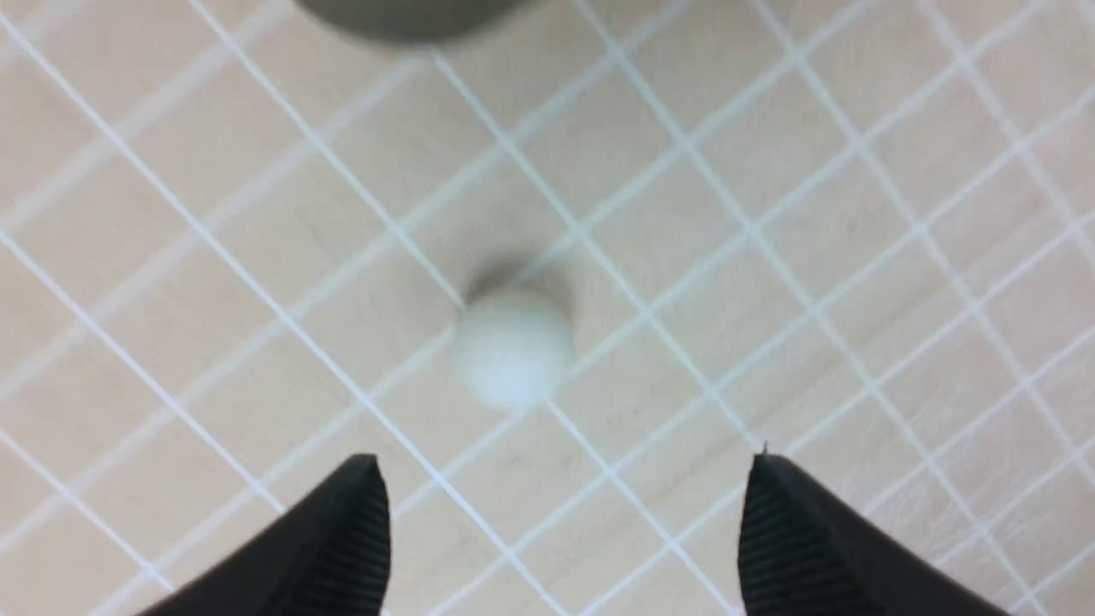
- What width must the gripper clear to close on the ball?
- ~1.4in
